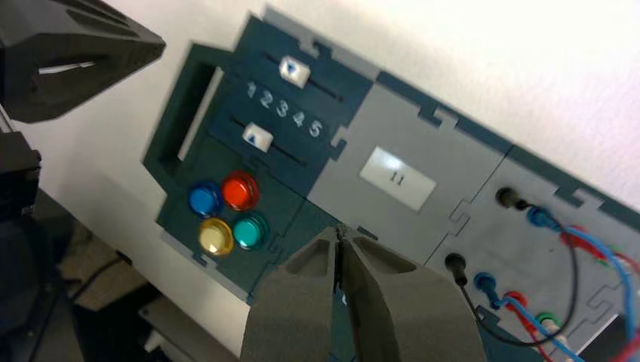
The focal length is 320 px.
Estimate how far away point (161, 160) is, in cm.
28.5
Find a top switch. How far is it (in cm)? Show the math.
Pixel: (294, 71)
Endpoints: (280, 64), (307, 78)
Apparent span = sqrt((307 - 280)^2 + (78 - 64)^2) = 30 px
Physical span: about 2.2 cm
Depth = focal length * physical span / apparent span = 320 * 2.2 / 30 = 23.5 cm
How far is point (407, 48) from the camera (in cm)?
29.9
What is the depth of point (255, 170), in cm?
25.8
